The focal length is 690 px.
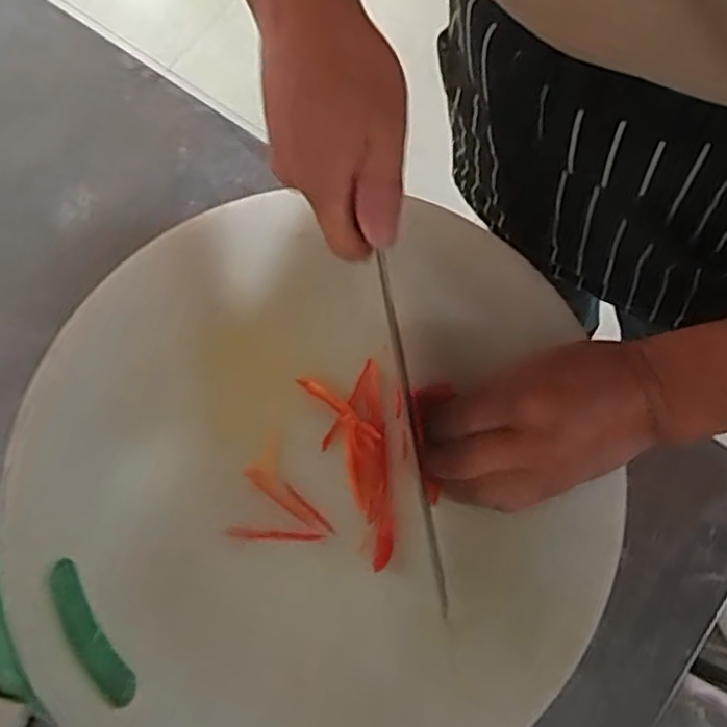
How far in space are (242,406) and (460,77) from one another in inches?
10.81

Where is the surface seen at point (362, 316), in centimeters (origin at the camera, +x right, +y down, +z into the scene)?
(0.1, -3.1, 44.8)

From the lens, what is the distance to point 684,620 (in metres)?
0.39

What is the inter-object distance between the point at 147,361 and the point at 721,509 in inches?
14.43

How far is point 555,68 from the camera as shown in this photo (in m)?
0.34

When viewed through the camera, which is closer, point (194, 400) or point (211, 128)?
point (194, 400)

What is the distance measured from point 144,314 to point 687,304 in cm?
42.1

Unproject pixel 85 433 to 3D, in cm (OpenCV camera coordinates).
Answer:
(-16.8, 4.2, 44.9)

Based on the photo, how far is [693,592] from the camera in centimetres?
39.2

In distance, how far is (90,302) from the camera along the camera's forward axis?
1.572 ft

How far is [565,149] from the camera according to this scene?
1.288 ft

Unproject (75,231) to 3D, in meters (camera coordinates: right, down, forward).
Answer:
(-0.204, -0.096, 0.518)

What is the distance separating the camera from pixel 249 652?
0.41 metres

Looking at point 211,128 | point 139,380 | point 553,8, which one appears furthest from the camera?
point 211,128

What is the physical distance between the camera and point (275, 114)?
0.34 metres

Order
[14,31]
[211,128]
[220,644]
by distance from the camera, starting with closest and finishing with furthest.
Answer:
[220,644] → [211,128] → [14,31]

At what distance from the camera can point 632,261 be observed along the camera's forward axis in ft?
1.61

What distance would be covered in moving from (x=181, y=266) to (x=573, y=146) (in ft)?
0.87

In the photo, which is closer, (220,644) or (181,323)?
(220,644)

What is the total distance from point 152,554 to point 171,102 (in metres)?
0.33

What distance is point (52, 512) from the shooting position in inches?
17.21

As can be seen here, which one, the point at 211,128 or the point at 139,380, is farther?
the point at 211,128

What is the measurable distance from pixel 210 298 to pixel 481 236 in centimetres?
18.3
